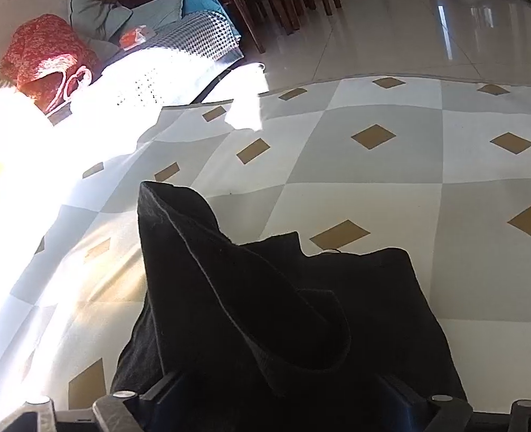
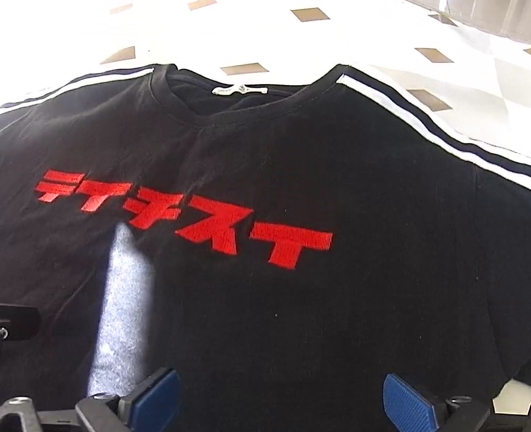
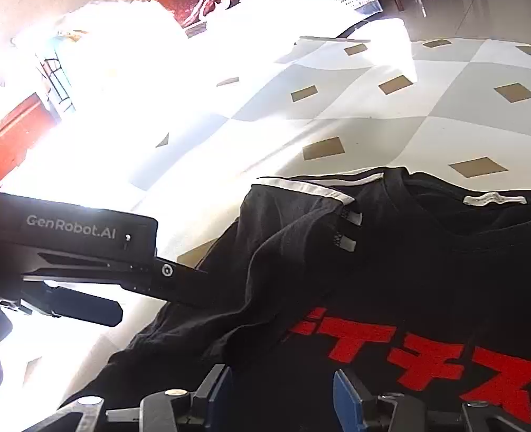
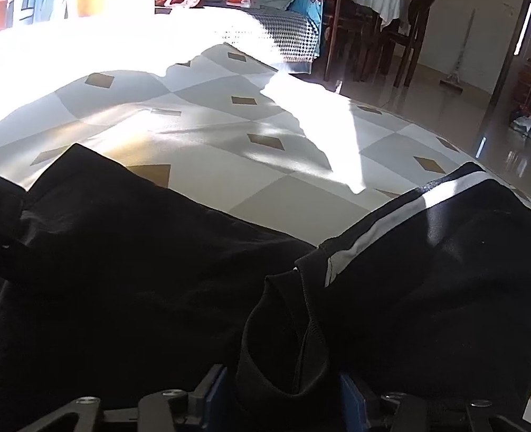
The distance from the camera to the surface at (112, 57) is 66.7 centimeters.
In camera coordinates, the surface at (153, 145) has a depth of 38.8 centimeters.
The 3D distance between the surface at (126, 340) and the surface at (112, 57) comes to 65.6 centimeters.
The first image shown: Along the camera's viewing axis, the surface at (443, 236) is 27.9 centimeters out.
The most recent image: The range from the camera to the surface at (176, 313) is 18.8 centimeters.
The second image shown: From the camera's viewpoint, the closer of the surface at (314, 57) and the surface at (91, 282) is the surface at (91, 282).
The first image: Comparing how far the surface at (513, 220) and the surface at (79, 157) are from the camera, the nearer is the surface at (513, 220).
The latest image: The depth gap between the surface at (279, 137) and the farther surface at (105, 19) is 22.3 centimeters.
